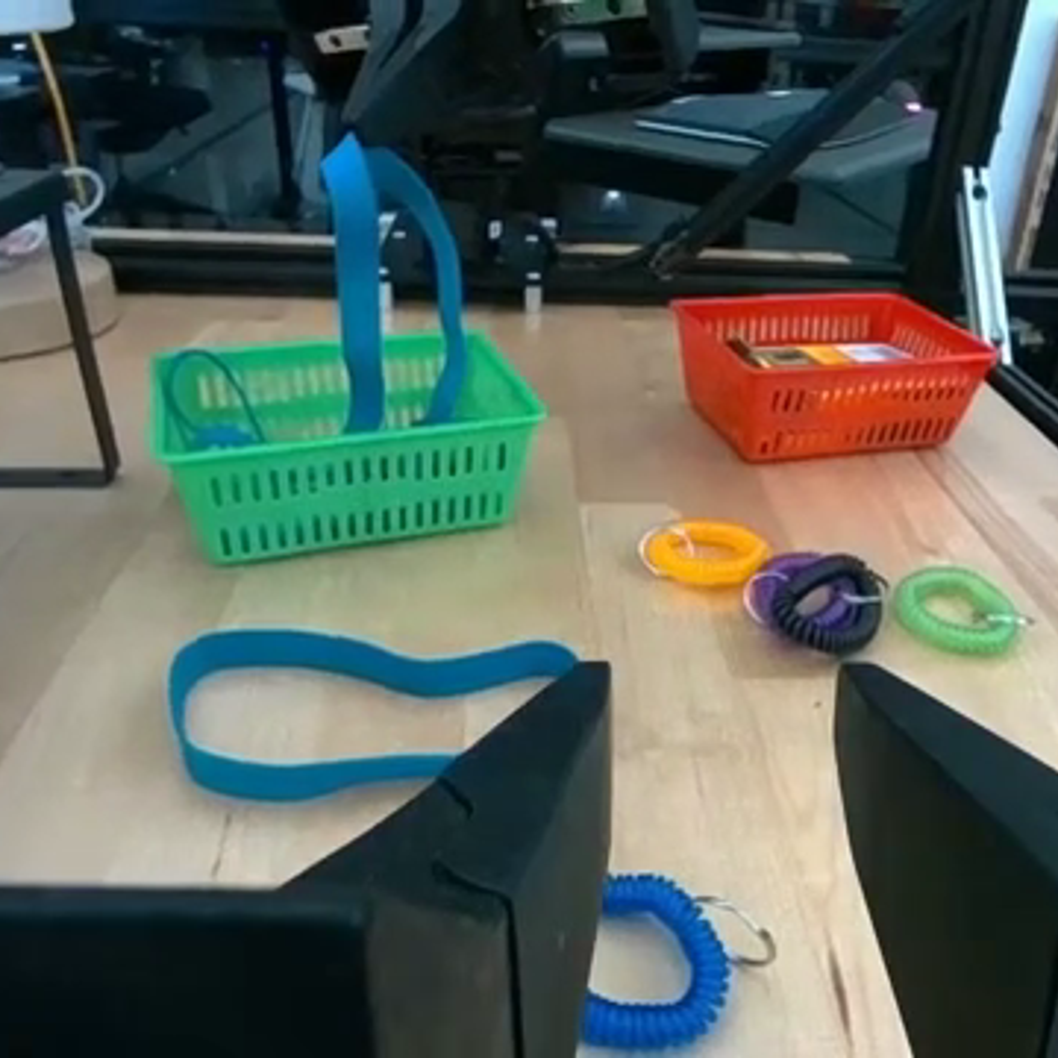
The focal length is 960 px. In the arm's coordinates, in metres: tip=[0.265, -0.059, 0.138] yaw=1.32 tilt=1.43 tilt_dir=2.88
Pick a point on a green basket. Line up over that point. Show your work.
Green basket: at (315, 489)
Going straight down, the gripper lands: below the image
Gap right in the image ≈ -0.136 m
Gap up in the image ≈ 0.279 m
Image right, in the arm's axes = (cos(yaw), sin(yaw)) = (cos(1.32), sin(1.32)) = (0.248, 0.969)
Image up, in the arm's axes = (-sin(yaw), cos(yaw)) = (-0.969, 0.248)
Move = gap right * image right + gap up * image up = -0.136 * (0.248, 0.969) + 0.279 * (-0.969, 0.248) = (-0.304, -0.063) m
Goal = tip + move = (0.265, -0.059) + (-0.304, -0.063) = (-0.039, -0.122) m
Distance to move = sqrt((-0.304)^2 + (-0.063)^2) = 0.310 m
Already lined up (within 0.02 m)? 0.310 >= 0.02, so no
